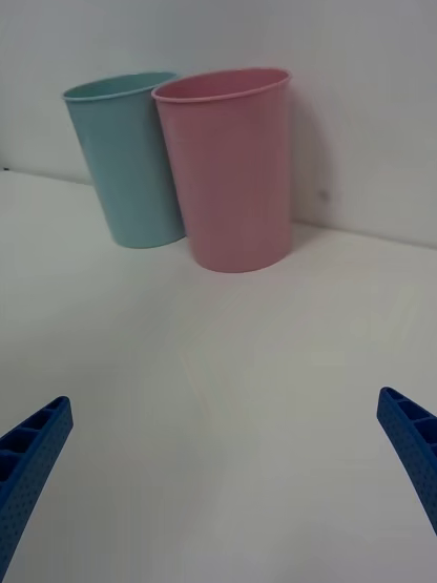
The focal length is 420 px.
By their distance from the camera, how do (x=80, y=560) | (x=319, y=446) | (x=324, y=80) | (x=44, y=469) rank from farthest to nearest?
(x=324, y=80)
(x=319, y=446)
(x=80, y=560)
(x=44, y=469)

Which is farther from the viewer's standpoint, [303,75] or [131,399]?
[303,75]

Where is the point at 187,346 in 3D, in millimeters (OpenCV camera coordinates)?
(-33, 59, 450)

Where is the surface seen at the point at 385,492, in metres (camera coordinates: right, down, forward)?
(0.121, 0.146, 0.297)

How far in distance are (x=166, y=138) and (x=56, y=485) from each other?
383 millimetres

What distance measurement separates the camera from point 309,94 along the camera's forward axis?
522 millimetres

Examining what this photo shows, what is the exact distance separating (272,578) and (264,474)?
0.234 feet

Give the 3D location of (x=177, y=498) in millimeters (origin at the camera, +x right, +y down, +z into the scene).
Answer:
(-32, 158, 315)

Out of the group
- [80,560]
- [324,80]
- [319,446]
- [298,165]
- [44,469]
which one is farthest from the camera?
[298,165]

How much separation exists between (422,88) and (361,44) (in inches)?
3.34

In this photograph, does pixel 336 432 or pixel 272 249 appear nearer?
pixel 336 432

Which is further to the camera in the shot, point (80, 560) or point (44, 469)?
point (80, 560)

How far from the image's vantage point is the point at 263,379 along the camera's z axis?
0.399 m

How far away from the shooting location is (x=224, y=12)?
1.719 feet

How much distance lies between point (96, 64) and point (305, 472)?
0.706 meters

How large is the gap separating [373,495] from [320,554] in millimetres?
58

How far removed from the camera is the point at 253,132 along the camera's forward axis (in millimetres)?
448

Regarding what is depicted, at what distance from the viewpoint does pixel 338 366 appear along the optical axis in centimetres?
40.0

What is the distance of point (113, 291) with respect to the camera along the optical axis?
0.554 m

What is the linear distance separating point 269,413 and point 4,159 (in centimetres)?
100.4

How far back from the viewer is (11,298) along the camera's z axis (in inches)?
22.53

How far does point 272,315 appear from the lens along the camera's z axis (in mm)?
472

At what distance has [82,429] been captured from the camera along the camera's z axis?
0.379 meters
